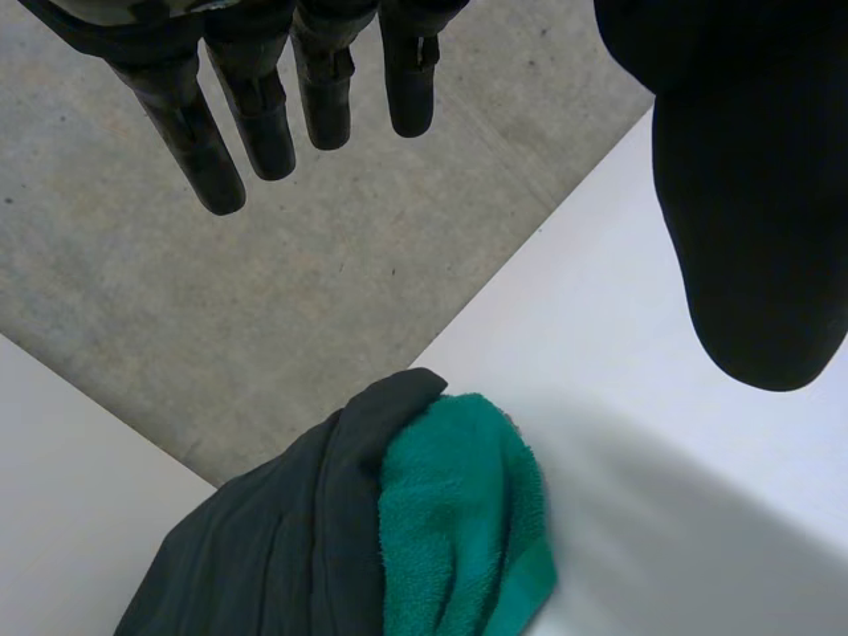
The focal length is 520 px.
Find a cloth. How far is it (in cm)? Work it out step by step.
Position in the image: (467, 555)
Endpoints: (379, 521), (544, 512)
Size in pixels = √((544 − 379)² + (521 − 512)²) = 165 px
Actual size ≈ 8.7 cm
Distance = focal length × actual size / size in pixels = 520 × 8.7 / 165 = 27.4 cm
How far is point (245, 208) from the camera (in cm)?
61.7
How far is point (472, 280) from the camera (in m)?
0.685
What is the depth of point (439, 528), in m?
0.264
